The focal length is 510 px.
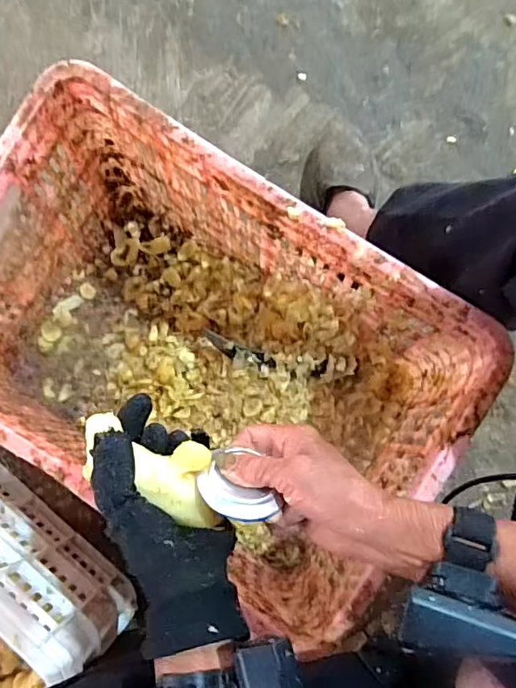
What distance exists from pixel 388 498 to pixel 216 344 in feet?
1.262

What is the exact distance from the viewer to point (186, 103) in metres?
0.815

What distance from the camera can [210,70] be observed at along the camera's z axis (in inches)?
32.53

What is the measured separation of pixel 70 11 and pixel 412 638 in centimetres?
95.7

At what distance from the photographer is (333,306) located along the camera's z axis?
618 mm

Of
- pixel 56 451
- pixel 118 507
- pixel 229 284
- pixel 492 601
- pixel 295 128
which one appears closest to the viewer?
pixel 492 601

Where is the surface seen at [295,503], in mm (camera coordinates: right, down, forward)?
(24, 104, 321)

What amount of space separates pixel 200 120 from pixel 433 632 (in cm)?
75.7

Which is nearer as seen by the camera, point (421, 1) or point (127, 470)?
point (127, 470)

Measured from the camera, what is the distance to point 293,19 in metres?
0.842

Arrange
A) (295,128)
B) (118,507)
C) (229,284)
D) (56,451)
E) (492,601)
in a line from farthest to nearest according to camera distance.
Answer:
(295,128), (229,284), (56,451), (118,507), (492,601)

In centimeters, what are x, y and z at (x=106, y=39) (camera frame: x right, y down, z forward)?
(-23.6, -46.1, 83.4)

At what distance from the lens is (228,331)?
2.259 ft

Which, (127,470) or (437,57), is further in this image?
(437,57)

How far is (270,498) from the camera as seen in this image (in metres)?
0.334

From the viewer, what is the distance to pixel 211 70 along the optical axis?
32.52 inches

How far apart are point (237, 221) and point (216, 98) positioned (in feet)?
1.071

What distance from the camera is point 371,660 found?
0.384m

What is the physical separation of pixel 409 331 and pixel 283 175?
0.352 m

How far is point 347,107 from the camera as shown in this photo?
0.817m

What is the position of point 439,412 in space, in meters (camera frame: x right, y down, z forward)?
(0.183, 0.072, 0.522)

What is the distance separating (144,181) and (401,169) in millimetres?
383

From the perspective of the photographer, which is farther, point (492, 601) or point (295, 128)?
point (295, 128)
